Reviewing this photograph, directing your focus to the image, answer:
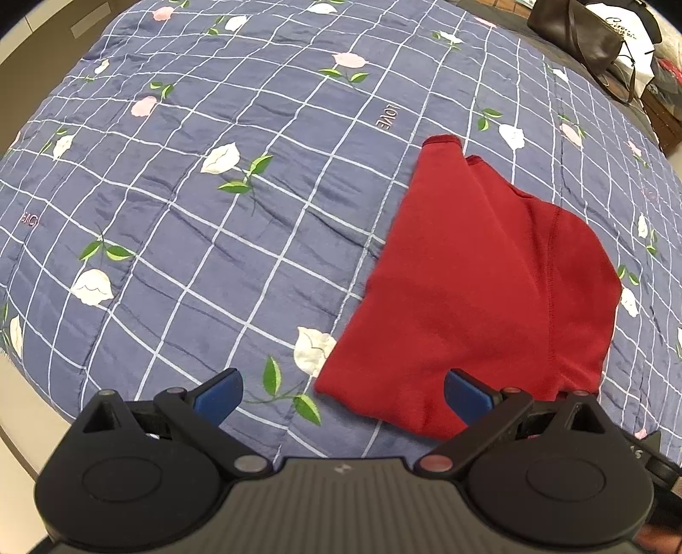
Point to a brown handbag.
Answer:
[584, 38]

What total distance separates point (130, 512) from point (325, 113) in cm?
39.3

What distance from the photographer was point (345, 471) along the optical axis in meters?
0.06

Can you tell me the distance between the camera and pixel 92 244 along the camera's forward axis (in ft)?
0.86

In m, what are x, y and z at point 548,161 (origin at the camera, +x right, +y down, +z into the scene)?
(0.290, -0.191, 0.349)

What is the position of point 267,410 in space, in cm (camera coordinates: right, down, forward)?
(-6.2, 9.3, 24.2)

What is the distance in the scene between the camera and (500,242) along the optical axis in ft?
0.80

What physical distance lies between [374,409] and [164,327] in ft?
0.64

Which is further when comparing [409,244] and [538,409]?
[409,244]

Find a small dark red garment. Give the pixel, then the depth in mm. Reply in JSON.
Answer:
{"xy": [477, 290], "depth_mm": 229}

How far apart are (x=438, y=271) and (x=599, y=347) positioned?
204mm

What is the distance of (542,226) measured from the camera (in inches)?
10.19

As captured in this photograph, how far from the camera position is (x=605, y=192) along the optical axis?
348 mm

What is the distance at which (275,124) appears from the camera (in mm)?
323

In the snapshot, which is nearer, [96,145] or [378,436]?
[378,436]

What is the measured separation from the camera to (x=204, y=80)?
0.34 meters

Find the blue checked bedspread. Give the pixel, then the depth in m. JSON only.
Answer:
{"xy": [212, 212], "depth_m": 0.285}

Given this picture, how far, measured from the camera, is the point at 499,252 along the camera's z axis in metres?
0.24

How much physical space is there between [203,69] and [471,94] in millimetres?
398
